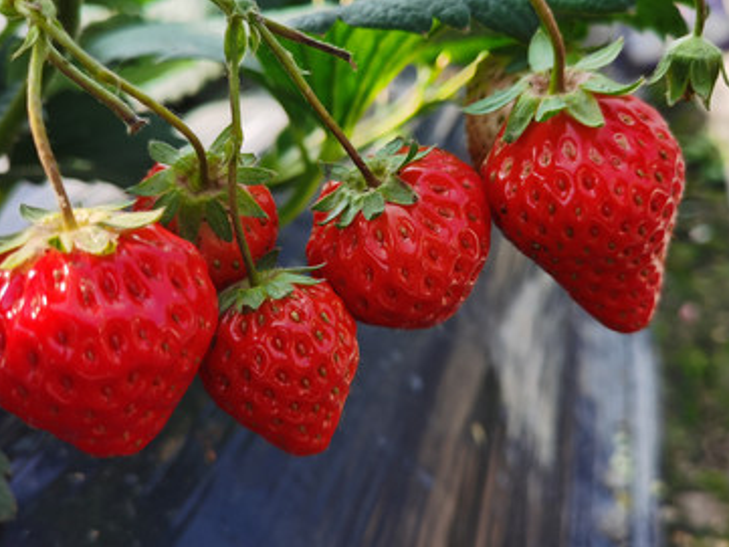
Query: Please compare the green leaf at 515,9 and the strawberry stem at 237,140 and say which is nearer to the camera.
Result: Looks like the strawberry stem.
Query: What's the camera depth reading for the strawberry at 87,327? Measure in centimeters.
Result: 21.5 cm, roughly.
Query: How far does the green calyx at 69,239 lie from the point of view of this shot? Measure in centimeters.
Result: The depth is 21.8 cm.
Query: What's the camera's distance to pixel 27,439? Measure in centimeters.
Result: It's 31.3 cm away.
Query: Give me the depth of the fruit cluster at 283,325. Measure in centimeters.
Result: 23.7 cm or so.
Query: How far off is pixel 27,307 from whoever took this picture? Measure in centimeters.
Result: About 21.5 cm from the camera.
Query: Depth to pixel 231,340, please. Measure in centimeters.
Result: The depth is 23.9 cm.
